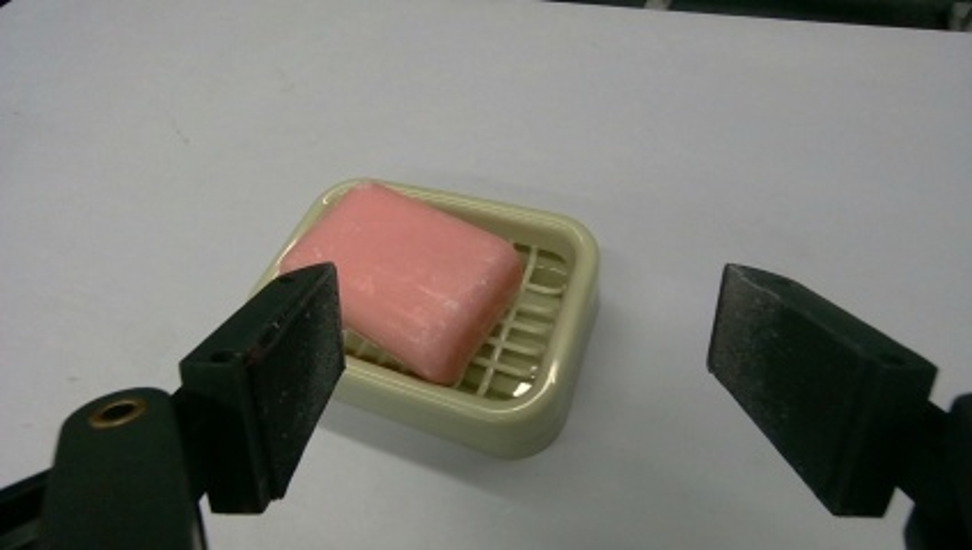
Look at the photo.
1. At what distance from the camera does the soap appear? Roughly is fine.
0.17 m.
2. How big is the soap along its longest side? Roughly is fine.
Approximately 0.08 m.
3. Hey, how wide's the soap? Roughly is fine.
Just about 0.05 m.
